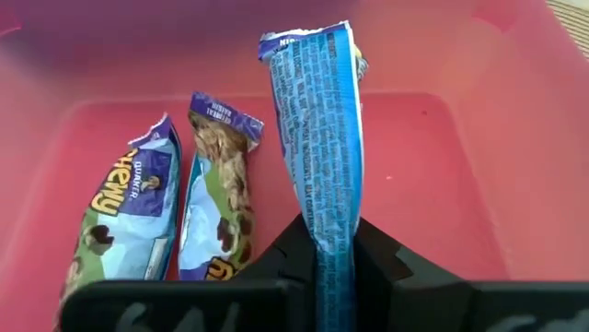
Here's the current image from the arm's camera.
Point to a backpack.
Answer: The camera can't see the backpack from here.
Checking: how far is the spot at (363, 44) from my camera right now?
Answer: 16.0 centimetres
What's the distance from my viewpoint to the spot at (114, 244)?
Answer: 11.8 centimetres
